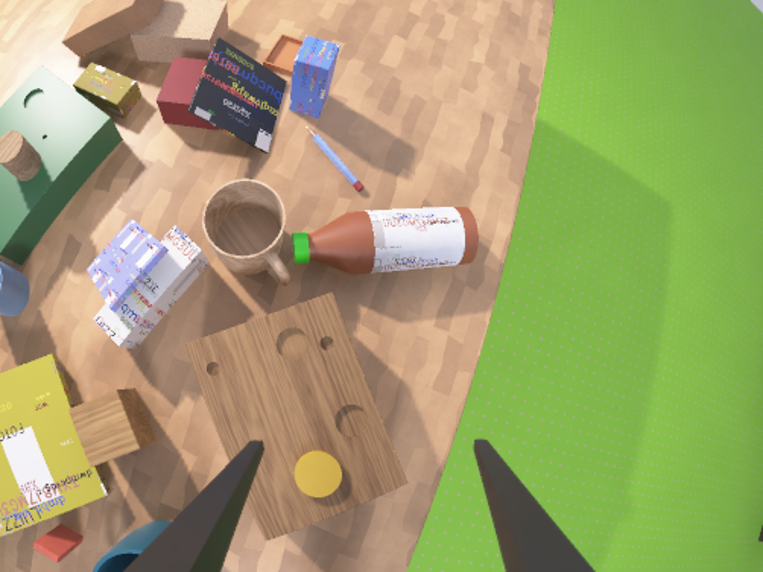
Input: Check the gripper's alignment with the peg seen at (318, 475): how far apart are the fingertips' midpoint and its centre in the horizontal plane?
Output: roughly 5 cm
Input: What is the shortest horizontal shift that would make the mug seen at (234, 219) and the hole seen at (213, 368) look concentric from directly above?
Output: roughly 13 cm
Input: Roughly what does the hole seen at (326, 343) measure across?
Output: roughly 1 cm
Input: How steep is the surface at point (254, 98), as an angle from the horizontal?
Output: roughly 38°
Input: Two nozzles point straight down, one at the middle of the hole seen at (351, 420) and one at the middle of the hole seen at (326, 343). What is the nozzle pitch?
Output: roughly 7 cm
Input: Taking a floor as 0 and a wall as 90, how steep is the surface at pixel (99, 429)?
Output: roughly 0°
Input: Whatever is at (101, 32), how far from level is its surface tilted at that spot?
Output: roughly 90°
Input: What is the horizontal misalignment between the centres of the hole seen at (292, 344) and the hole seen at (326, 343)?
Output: roughly 3 cm
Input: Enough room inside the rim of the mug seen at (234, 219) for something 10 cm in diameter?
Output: no
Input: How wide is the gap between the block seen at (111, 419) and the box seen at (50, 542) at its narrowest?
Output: roughly 10 cm
